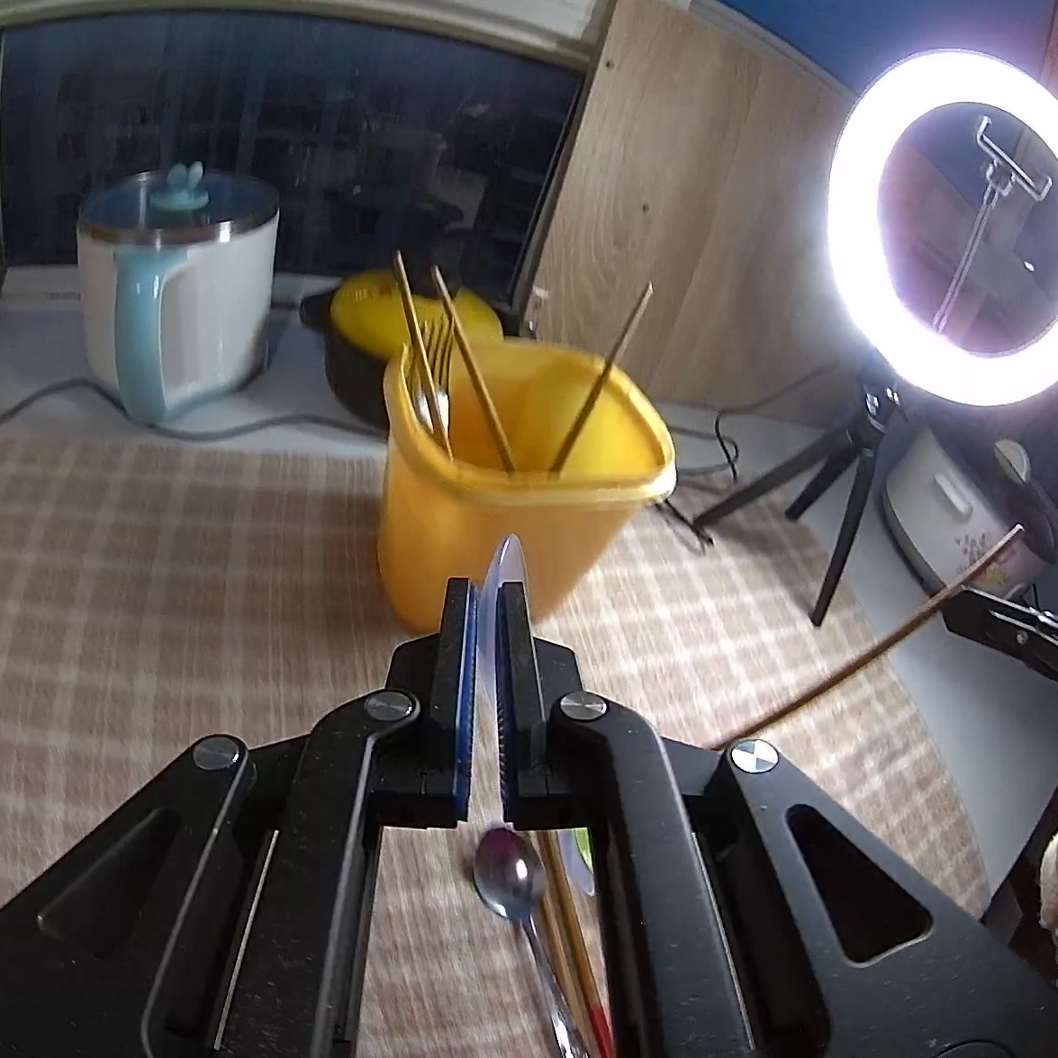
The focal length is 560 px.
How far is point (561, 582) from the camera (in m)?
0.31
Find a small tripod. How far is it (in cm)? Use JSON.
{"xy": [851, 442], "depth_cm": 37.6}
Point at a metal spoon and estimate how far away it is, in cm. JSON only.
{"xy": [506, 864], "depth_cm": 21.4}
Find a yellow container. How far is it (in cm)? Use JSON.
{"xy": [446, 515], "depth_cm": 24.4}
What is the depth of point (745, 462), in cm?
58.6
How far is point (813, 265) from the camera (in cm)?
55.7
